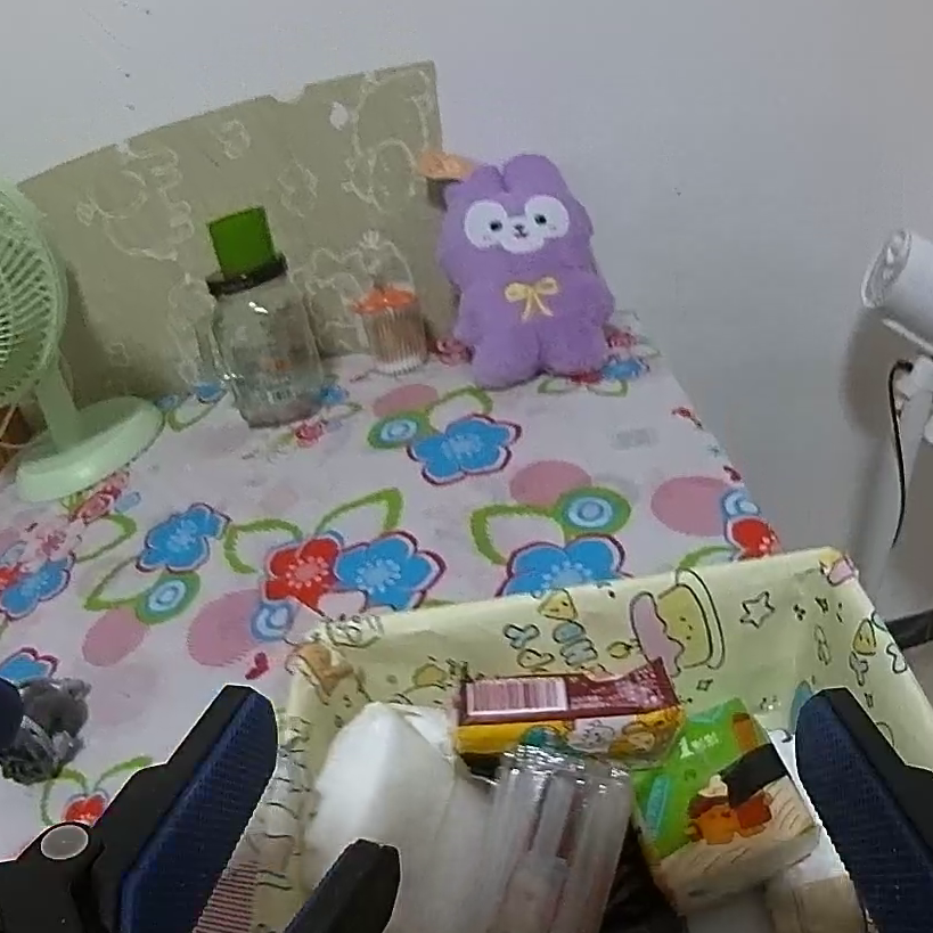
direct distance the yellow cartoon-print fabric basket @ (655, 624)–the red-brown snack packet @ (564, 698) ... 4.8 centimetres
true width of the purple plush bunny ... 12.8 centimetres
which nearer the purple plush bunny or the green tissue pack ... the green tissue pack
